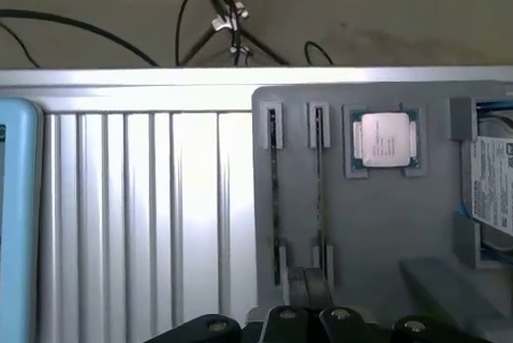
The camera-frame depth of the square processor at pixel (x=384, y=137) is 13.0 inches.
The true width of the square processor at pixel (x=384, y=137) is 2.0 inches.
